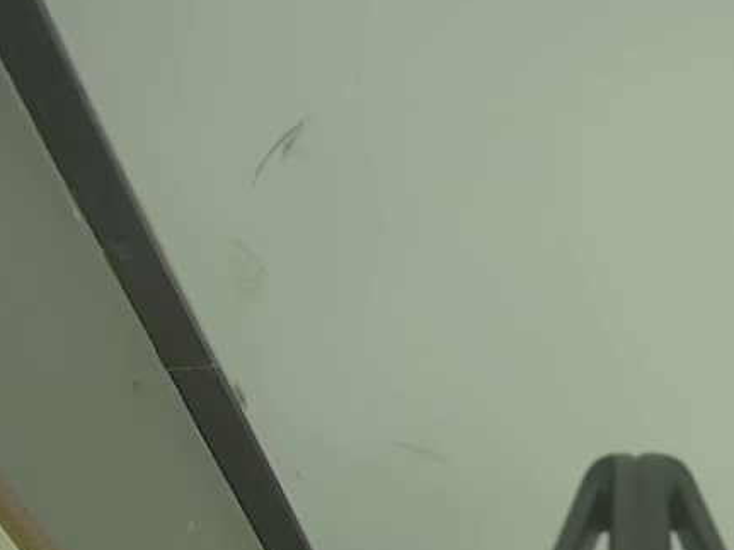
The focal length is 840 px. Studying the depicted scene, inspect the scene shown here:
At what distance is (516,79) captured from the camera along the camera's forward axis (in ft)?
1.272

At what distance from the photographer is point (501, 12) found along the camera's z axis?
38.0 centimetres

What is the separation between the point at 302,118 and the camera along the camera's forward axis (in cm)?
45.1

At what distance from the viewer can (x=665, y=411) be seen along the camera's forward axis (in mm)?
422

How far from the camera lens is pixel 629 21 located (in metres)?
0.354

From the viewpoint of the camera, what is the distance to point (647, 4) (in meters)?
0.348
